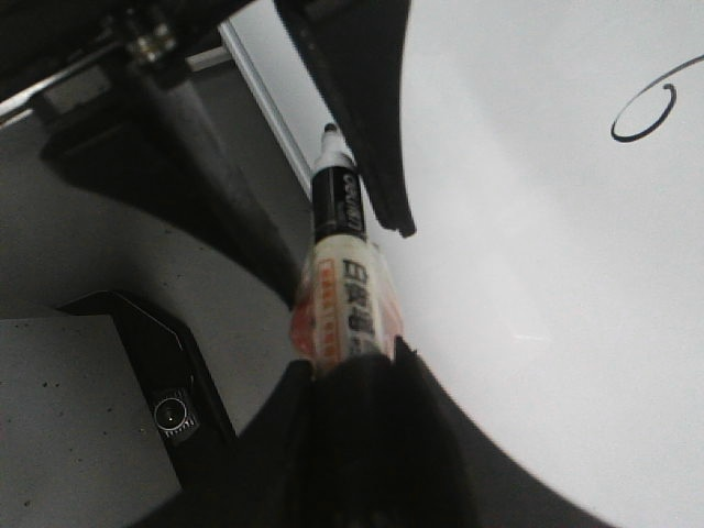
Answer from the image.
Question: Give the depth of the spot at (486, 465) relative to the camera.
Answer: 74 millimeters

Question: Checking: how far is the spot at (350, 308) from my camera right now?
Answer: 122 millimeters

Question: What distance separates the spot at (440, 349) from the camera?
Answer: 394 millimeters

